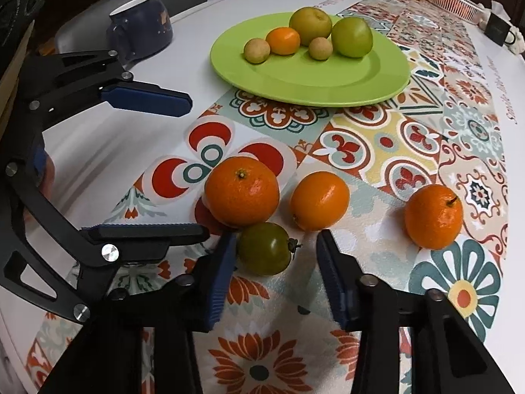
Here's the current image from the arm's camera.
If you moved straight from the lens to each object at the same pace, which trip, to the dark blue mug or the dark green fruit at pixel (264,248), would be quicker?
the dark green fruit

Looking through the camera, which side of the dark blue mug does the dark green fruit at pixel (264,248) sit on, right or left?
right

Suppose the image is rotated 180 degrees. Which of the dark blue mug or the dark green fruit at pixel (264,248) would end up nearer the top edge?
the dark green fruit

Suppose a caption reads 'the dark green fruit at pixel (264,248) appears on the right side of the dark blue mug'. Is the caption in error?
no

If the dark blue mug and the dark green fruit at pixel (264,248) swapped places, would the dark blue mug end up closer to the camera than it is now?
yes

